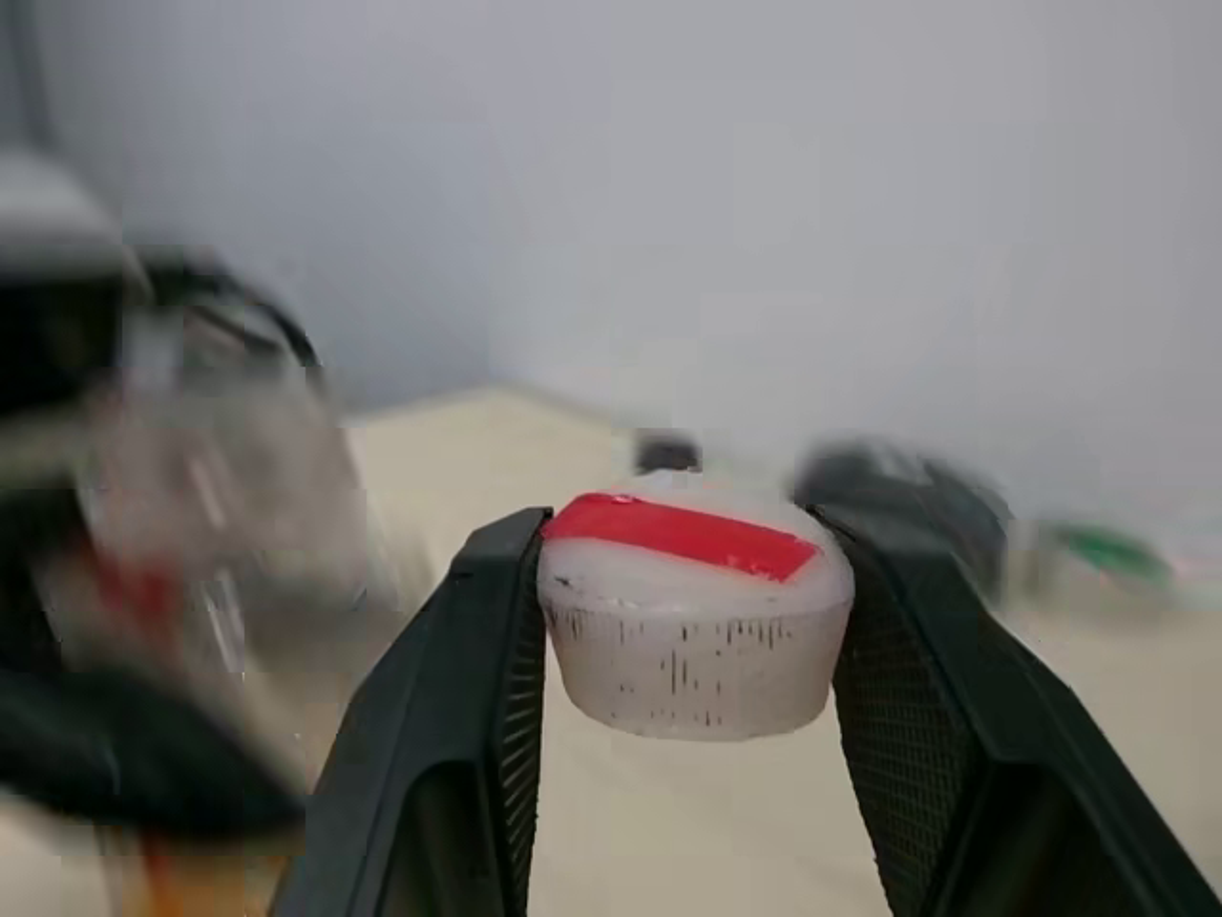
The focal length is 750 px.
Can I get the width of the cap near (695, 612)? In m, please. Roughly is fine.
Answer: 0.03m
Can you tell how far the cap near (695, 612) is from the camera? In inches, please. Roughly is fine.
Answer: 3in
